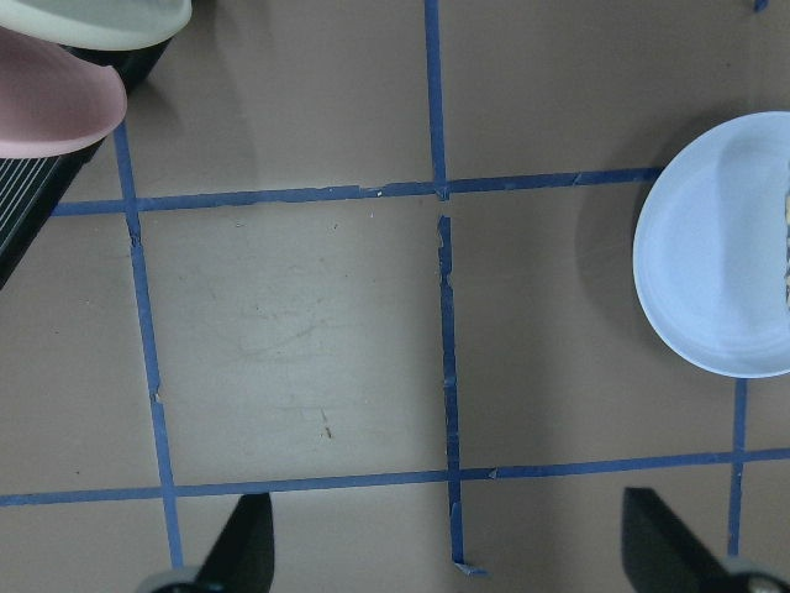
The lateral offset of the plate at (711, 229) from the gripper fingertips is 9.1 inches right.
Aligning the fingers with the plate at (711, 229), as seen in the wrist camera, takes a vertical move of 3.1 inches up.
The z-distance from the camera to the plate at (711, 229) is 17.7 inches.
